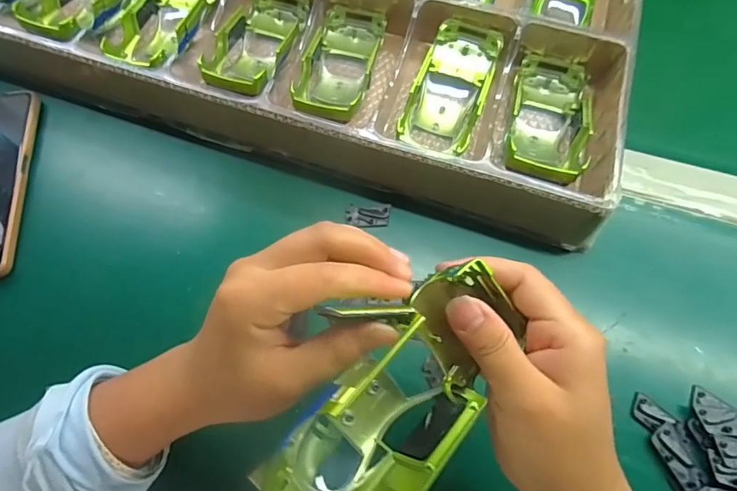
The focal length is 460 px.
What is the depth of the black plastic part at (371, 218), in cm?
34.4
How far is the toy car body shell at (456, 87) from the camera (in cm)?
36.3
